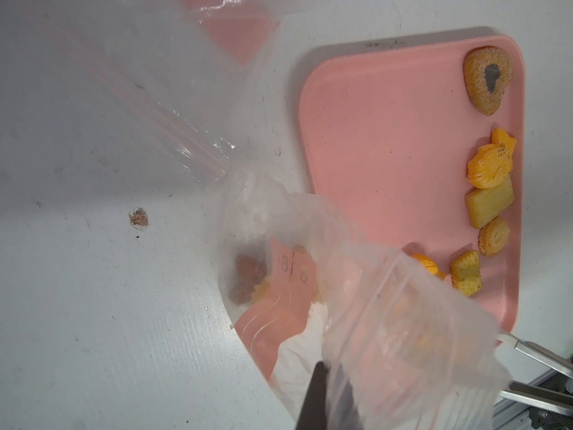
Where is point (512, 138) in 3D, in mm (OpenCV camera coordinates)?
(226, -72, 225)

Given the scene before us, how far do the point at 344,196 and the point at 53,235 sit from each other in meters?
0.190

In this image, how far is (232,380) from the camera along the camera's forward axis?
204 mm

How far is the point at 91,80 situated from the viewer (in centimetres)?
15.3

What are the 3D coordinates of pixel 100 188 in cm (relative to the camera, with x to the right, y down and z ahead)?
(-11.0, -1.4, 16.2)

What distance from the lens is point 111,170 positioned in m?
0.162

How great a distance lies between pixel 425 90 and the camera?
0.205 metres

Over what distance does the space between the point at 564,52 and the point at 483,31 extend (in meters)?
0.128

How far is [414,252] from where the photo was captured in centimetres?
22.7

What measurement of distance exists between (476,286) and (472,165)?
0.411 feet

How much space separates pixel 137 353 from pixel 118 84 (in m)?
0.163

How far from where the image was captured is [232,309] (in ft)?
0.593

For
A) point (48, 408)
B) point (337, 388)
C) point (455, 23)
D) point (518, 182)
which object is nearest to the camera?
point (337, 388)

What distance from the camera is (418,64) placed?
7.86 inches

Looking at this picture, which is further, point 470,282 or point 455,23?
point 470,282

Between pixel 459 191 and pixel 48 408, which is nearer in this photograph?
pixel 48 408

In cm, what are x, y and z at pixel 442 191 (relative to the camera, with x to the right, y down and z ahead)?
(15.3, -2.2, 22.5)

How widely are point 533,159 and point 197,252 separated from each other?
0.363 m

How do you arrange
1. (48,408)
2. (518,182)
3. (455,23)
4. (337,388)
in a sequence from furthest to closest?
(518,182) > (455,23) > (48,408) > (337,388)

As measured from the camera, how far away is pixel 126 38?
15.4 centimetres

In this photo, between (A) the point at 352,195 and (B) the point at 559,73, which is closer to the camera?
(A) the point at 352,195

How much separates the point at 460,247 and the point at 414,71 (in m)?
0.170

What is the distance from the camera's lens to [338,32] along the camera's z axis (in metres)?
0.182
